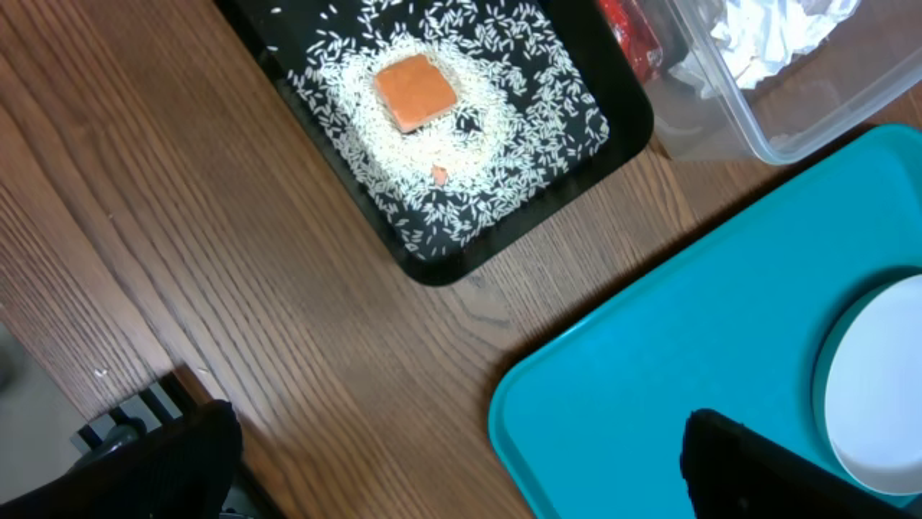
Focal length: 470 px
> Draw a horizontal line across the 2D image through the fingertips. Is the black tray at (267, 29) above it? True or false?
true
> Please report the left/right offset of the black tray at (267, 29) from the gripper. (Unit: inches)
left by 4.7 inches
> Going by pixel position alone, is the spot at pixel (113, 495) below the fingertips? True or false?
true
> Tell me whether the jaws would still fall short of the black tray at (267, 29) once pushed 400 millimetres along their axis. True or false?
false
